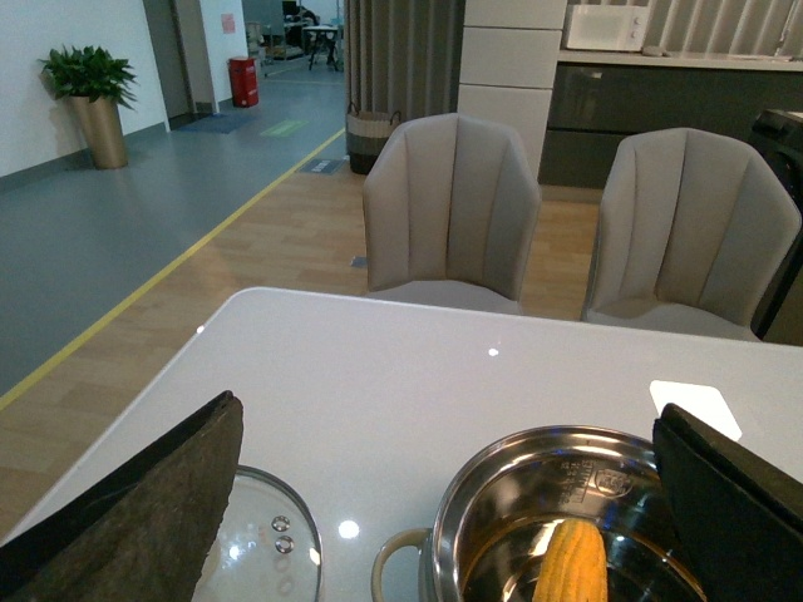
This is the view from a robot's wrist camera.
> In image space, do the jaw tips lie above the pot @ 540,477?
Yes.
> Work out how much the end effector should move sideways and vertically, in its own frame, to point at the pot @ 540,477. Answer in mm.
The gripper should go 100 mm to the right and 237 mm down.
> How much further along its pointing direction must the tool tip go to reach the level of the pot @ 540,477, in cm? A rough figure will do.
Around 19 cm to go.
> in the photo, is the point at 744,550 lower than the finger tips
Yes.
